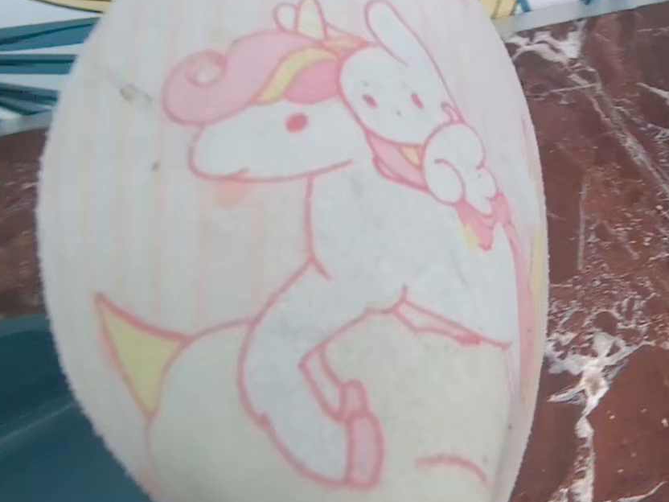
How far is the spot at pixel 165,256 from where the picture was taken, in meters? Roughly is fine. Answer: 0.07 m
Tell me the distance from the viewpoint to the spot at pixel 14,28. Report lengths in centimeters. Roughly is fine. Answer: 41 cm
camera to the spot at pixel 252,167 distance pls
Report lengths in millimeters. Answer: 79 mm
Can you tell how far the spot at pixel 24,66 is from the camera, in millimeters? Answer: 438 mm
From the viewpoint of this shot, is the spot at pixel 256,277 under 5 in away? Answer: yes
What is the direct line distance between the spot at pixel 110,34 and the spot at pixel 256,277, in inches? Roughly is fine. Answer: 2 in
